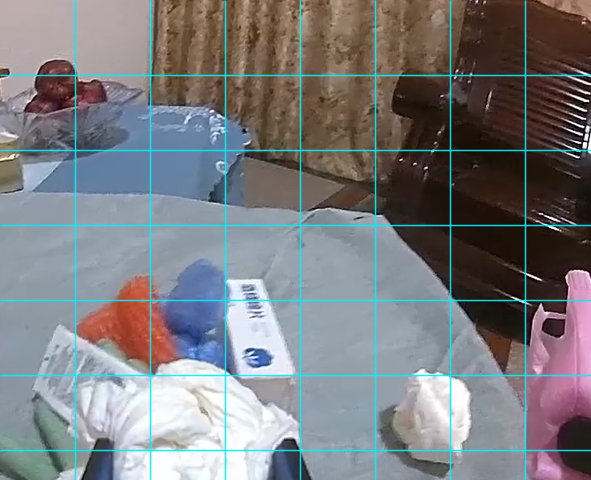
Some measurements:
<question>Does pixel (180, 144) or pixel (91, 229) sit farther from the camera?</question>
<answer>pixel (180, 144)</answer>
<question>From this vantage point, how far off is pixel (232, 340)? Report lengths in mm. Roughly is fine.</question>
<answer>approximately 274 millimetres</answer>
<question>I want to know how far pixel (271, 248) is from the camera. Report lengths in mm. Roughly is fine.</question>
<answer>approximately 497 millimetres</answer>
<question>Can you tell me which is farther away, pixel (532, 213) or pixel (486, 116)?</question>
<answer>pixel (486, 116)</answer>
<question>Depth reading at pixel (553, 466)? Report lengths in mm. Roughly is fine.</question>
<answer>approximately 151 millimetres</answer>
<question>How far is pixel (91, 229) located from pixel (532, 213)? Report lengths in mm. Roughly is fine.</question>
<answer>approximately 1166 millimetres</answer>
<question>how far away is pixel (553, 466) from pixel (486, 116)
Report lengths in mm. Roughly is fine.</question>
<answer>approximately 1782 millimetres</answer>
